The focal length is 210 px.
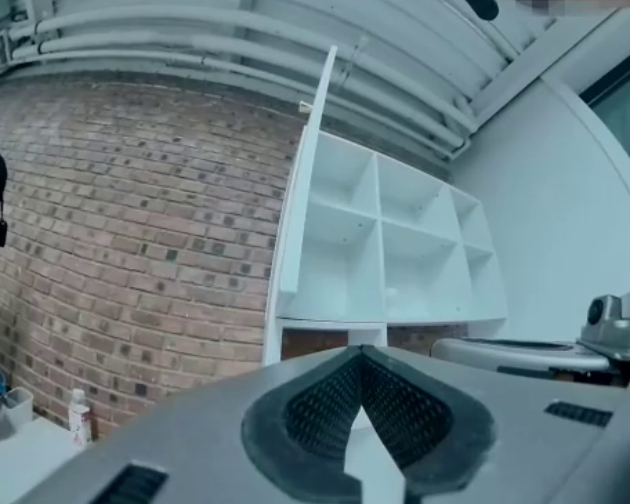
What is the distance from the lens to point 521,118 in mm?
807

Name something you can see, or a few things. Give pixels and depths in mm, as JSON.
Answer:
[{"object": "door", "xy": [299, 214], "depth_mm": 214}]

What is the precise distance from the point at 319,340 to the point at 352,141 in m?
1.110

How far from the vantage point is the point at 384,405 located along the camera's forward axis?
0.256ft

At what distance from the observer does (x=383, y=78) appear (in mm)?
879

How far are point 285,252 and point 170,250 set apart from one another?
0.683 m

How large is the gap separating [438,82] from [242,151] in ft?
4.668

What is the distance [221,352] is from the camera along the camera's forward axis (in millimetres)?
629

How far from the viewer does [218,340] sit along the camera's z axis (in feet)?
2.099

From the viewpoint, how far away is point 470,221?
0.891 meters

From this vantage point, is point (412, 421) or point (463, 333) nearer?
point (412, 421)

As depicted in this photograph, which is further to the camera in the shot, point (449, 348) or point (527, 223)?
point (527, 223)

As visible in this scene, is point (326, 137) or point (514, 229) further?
point (514, 229)

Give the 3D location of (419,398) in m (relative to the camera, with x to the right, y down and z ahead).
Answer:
(0.035, 0.053, 0.059)

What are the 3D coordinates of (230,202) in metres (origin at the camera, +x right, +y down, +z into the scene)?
(-0.339, -0.194, 0.810)

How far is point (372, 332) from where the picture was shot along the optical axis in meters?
0.528

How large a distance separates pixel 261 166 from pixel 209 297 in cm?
59.3

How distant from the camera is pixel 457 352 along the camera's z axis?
89 millimetres
